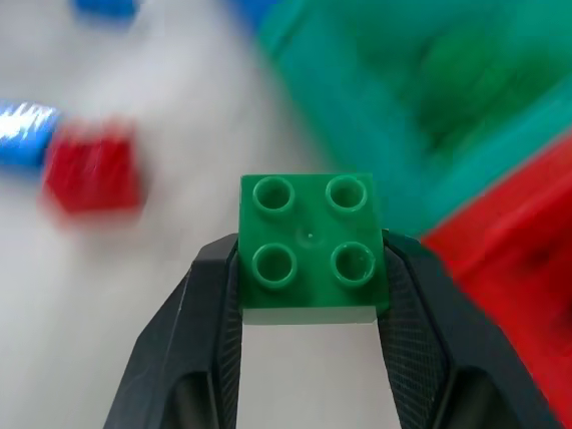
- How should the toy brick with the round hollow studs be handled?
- Hold it by its flat sides with light, even pressure so it doesn't slip.
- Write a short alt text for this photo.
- Robot gripper holding a green toy brick above a pale surface
- Quick one: depth of the green block located at (311, 249)? Round it.
- 9 centimeters
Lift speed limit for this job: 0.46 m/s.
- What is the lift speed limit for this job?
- The lift speed limit is 0.46 m/s.
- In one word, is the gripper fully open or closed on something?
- Closed
